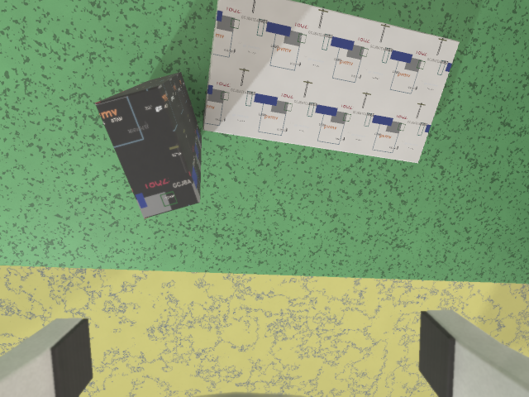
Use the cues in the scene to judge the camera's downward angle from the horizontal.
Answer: 67°
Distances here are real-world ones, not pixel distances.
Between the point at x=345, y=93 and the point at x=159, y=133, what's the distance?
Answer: 18 centimetres
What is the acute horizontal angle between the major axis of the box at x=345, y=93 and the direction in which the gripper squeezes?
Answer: 12°
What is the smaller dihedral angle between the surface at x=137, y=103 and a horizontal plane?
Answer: 0°
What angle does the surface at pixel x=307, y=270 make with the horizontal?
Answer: 0°
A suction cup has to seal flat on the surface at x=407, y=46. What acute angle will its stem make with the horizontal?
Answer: 90°
